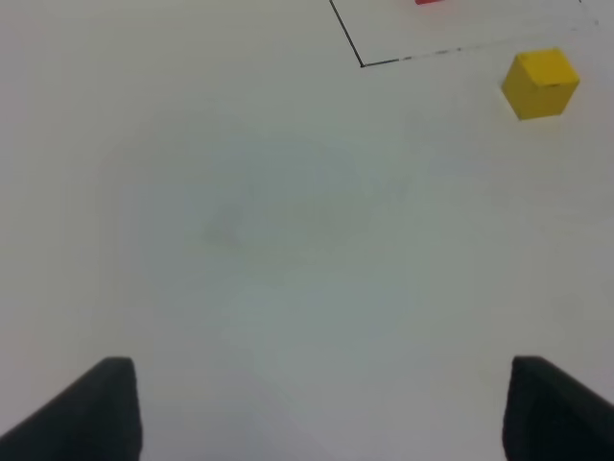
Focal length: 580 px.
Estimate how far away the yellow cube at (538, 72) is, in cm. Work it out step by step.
Physical size ≈ 5.4 cm
Endpoints: (535, 50), (545, 115)
Size in pixels = √((545 - 535)² + (115 - 50)²) = 66 px
Distance from the camera = focal length × physical size / size in pixels = 580 × 5.4 / 66 = 47.5 cm
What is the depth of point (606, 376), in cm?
37.1
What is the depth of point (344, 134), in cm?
48.0
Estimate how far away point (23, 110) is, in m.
0.485
